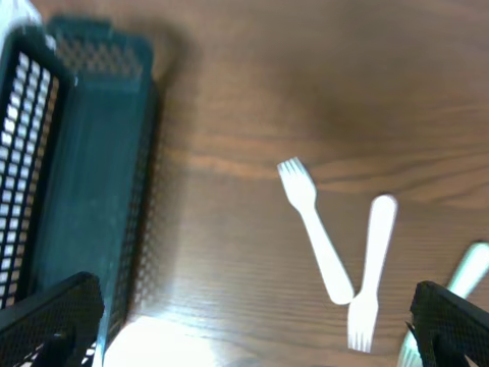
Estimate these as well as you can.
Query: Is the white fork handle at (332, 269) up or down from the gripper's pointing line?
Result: down
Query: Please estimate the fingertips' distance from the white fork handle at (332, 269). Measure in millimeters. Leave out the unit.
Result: 274
